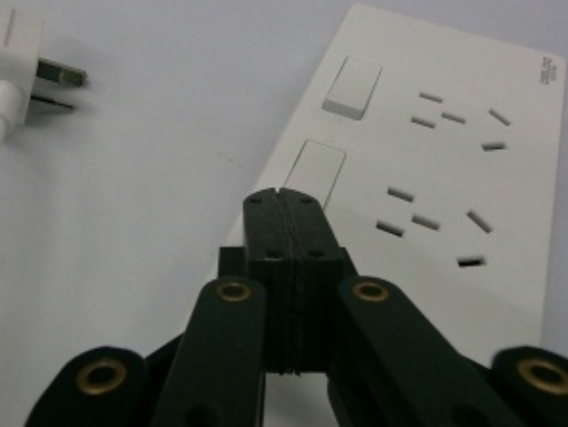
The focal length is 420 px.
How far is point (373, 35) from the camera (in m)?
0.163
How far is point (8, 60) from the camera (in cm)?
14.5
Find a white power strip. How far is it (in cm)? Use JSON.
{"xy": [419, 144], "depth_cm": 13.5}
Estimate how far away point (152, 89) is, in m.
0.182
